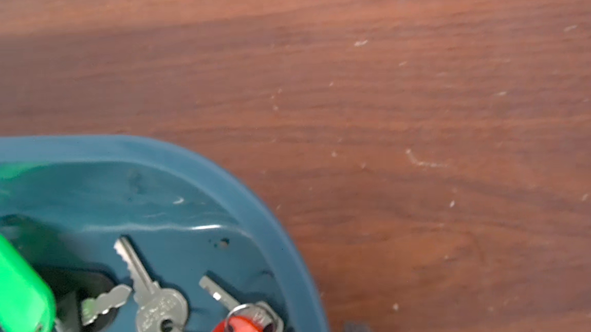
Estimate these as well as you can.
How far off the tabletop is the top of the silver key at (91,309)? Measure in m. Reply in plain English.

Its top is 0.015 metres up.

